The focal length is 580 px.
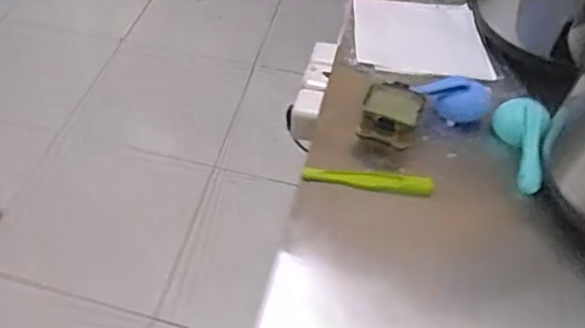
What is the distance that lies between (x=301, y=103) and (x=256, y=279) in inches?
31.01

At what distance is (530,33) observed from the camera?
1.335 metres

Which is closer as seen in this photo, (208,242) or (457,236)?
(457,236)

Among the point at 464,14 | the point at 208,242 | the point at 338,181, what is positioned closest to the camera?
the point at 338,181

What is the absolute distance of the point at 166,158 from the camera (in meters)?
2.363

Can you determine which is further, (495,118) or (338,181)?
(495,118)

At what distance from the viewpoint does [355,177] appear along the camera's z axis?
3.440ft

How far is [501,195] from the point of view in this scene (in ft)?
3.531

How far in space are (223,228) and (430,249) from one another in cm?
110.4

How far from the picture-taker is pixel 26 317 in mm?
1742

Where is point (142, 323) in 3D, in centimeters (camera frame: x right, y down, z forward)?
(-44.8, 47.8, 172.8)

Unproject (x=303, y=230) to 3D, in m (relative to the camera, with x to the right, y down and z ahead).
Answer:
(0.016, 0.119, 1.062)

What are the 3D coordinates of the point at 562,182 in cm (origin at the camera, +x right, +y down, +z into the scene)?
(43.5, 2.9, 102.8)

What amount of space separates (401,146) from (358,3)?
0.462 metres

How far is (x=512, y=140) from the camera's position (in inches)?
44.97

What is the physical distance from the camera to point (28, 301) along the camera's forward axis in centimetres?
177.3

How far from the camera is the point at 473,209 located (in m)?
1.069

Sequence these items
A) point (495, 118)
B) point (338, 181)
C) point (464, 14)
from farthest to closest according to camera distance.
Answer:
point (464, 14)
point (495, 118)
point (338, 181)

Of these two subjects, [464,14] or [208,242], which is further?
[208,242]

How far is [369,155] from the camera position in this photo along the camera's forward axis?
45.60 inches

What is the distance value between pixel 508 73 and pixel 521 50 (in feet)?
0.181

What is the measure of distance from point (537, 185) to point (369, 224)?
11.33 inches

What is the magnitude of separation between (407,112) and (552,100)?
13.99 inches
